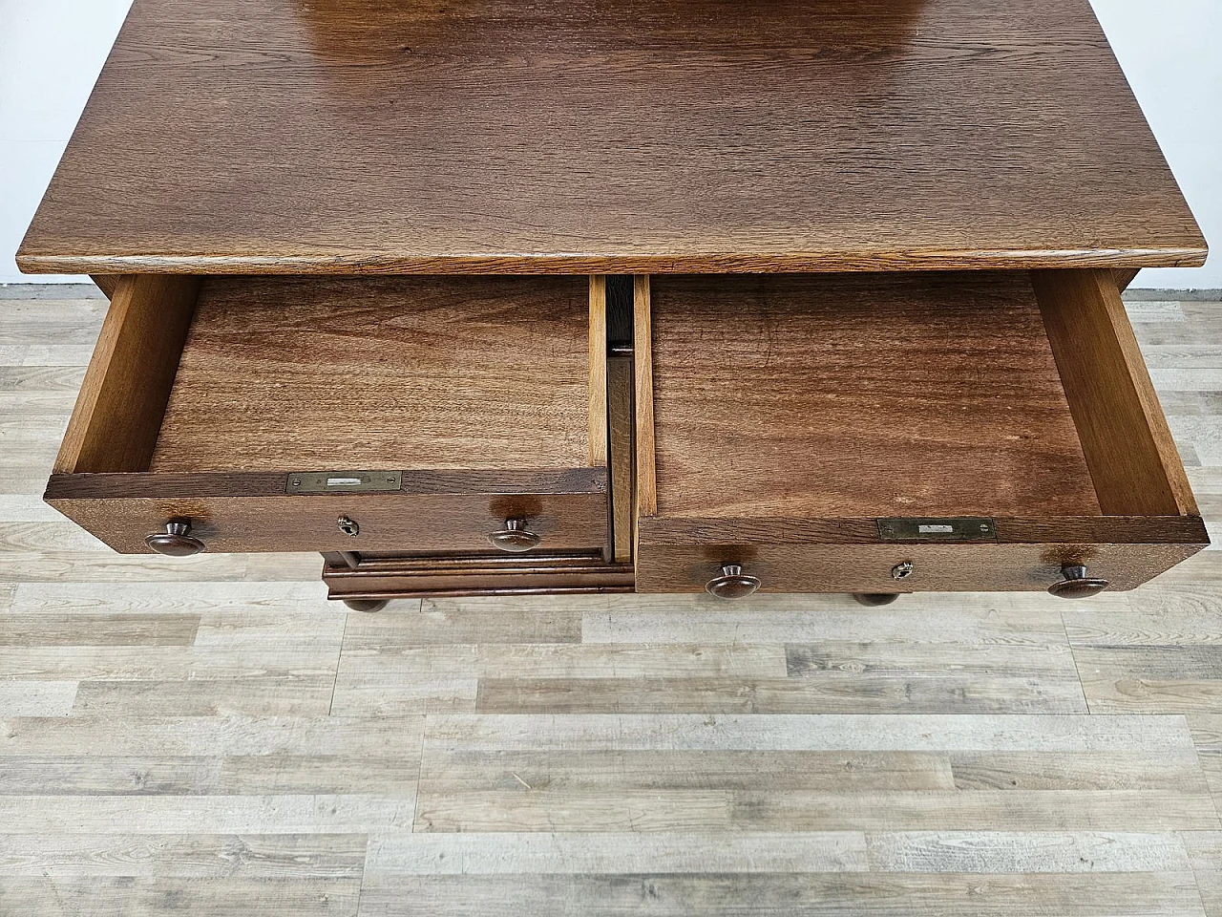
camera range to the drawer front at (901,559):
82.2 centimeters
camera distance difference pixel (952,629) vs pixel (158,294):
32.2 centimeters
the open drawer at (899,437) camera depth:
91.4 centimeters
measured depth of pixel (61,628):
125.8 centimeters
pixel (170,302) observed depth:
93.9 centimeters
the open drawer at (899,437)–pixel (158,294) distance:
67.4 centimeters
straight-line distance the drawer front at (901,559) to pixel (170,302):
68.1 centimeters
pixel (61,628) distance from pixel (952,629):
108.3 centimeters
